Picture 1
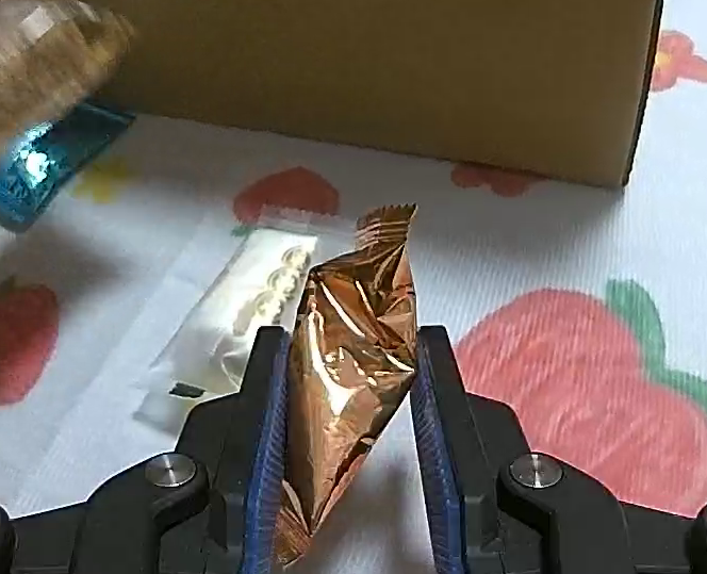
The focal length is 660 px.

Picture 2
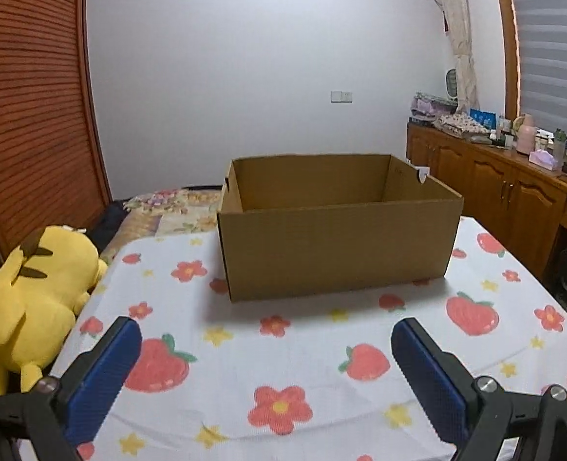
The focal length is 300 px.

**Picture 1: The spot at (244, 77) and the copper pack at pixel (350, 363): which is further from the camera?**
spot at (244, 77)

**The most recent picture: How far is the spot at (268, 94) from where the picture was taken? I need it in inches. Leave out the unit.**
80

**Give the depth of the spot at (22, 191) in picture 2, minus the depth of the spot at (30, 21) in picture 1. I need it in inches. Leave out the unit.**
19

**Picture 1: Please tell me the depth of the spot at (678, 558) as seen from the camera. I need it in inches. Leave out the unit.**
3

